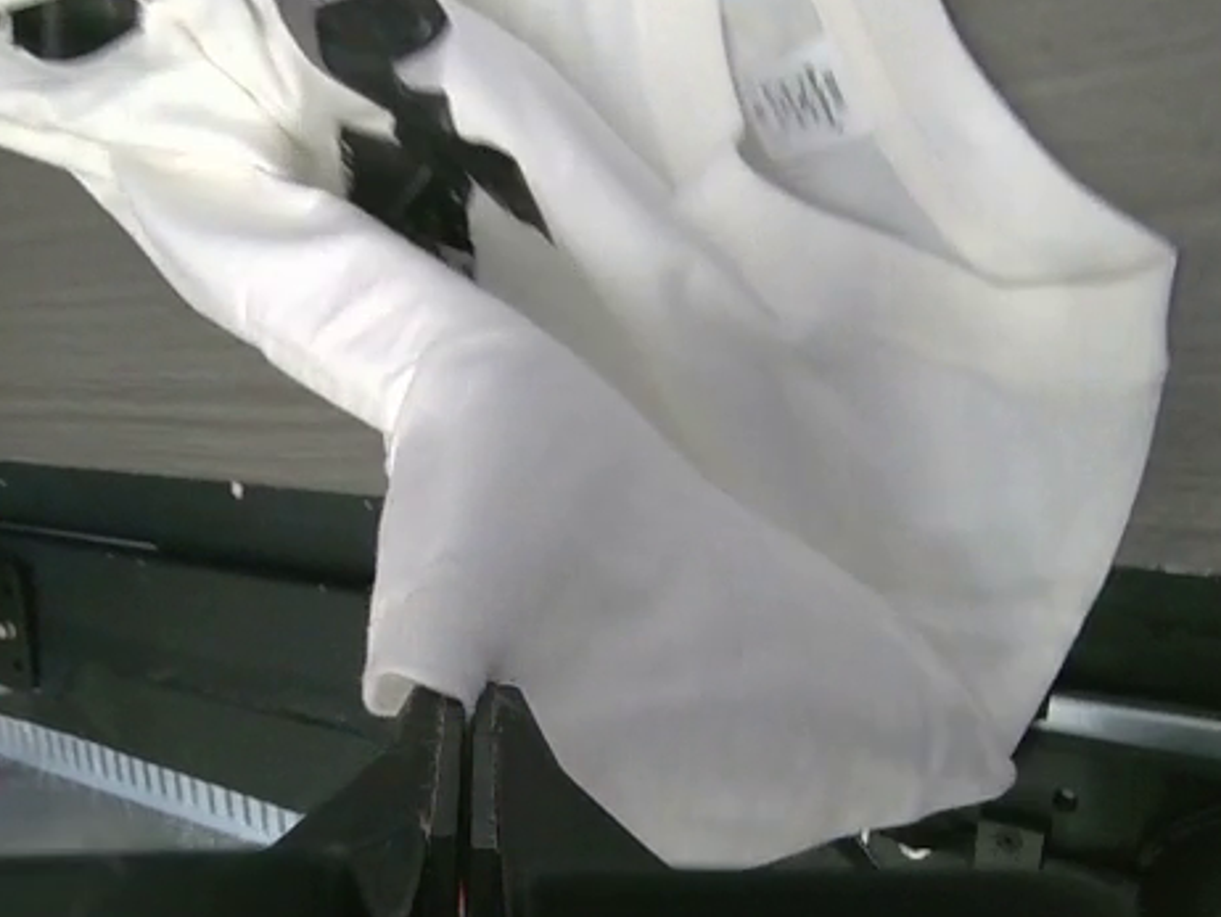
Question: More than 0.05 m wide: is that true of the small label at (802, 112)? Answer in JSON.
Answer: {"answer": false}

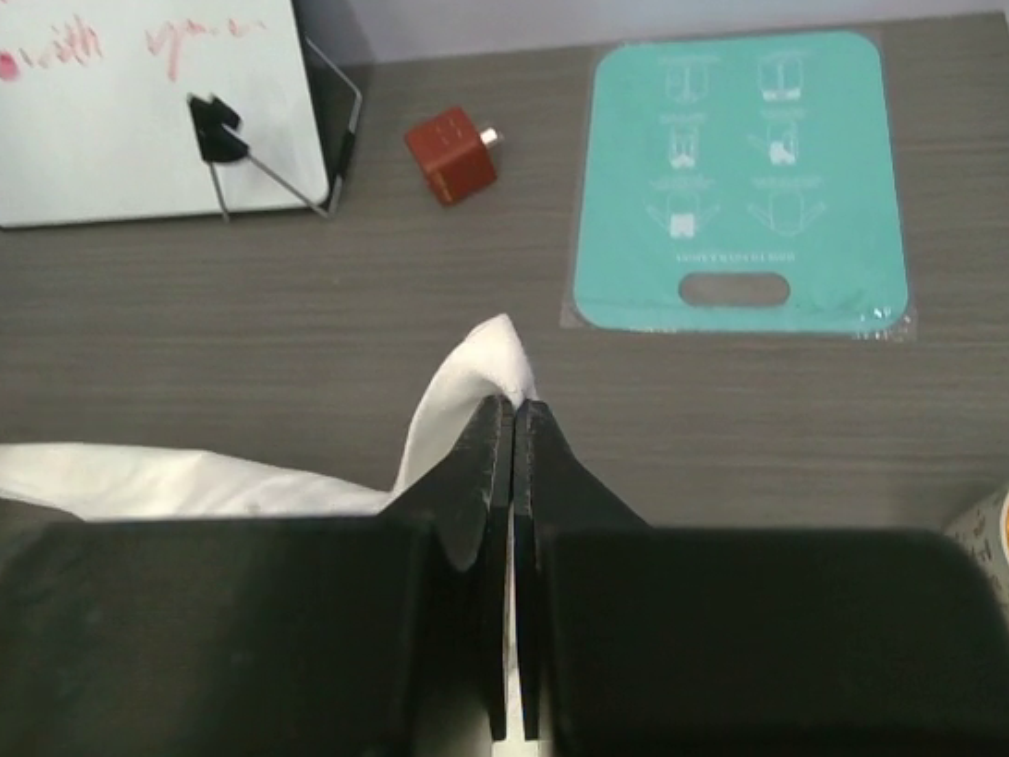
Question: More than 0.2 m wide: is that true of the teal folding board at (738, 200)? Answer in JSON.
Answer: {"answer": true}

